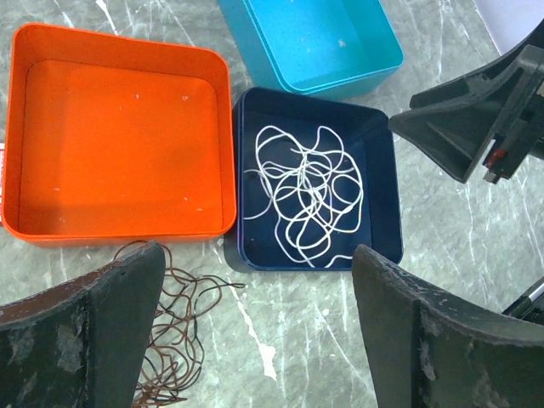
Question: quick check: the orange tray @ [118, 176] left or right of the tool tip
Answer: left

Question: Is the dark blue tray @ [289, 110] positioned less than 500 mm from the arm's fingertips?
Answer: yes

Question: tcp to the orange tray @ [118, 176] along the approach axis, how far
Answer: 166 mm

